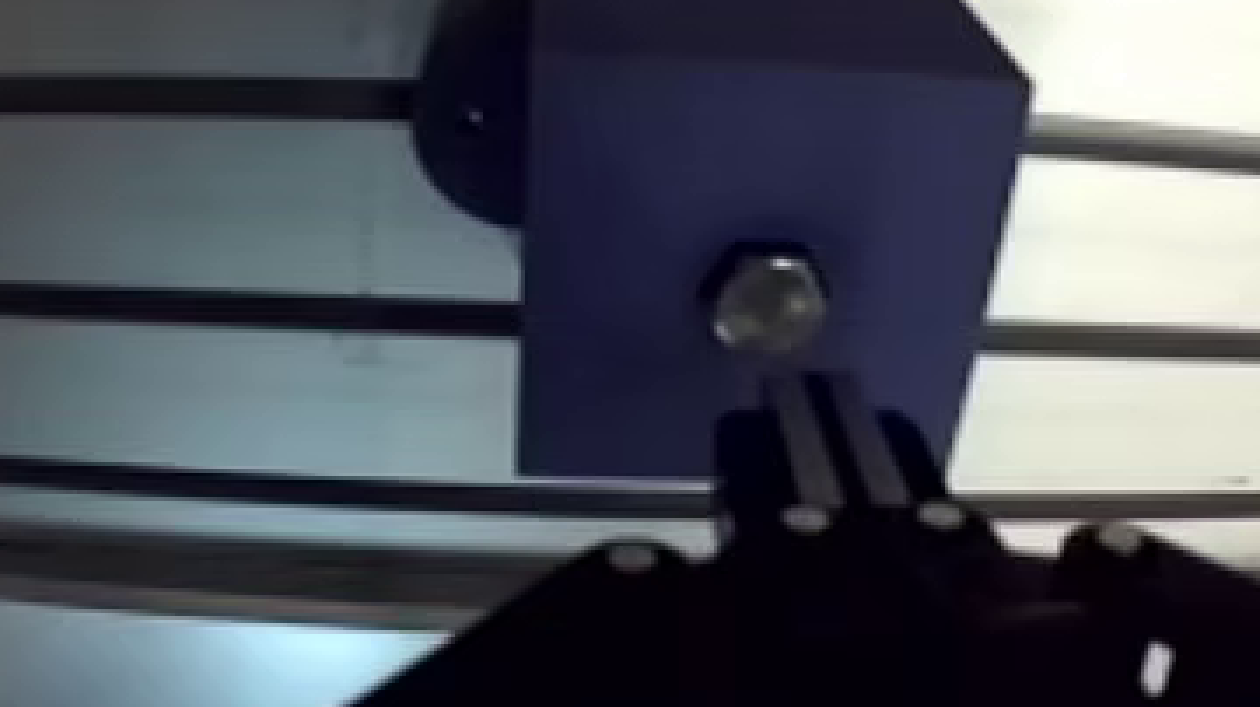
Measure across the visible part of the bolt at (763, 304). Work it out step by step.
Actual size ~ 1.8 cm
Edges: (712, 304), (827, 304)
Apparent size = 827 - 712 = 115 px
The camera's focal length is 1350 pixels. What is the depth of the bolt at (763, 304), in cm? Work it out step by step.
Depth = focal length * actual size / apparent size = 1350 * 1.8 / 115 = 21.1 cm
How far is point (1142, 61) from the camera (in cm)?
26.1
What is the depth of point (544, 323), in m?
0.21
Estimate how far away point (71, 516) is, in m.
0.32
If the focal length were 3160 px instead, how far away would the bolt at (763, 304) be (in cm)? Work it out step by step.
Depth = focal length * actual size / apparent size = 3160 * 1.8 / 115 = 49.5 cm
